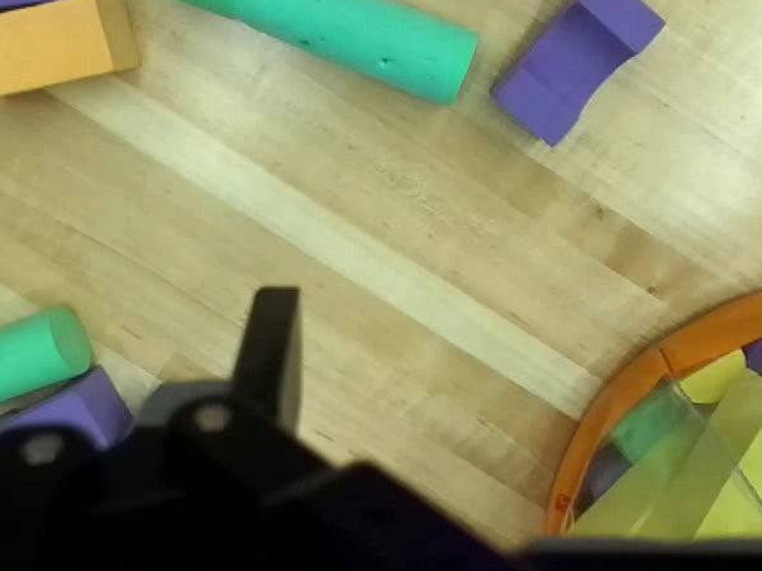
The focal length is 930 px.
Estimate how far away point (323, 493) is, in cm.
9.2
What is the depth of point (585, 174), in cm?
47.9
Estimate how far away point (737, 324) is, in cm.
45.6
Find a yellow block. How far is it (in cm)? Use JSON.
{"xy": [51, 43], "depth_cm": 44.8}
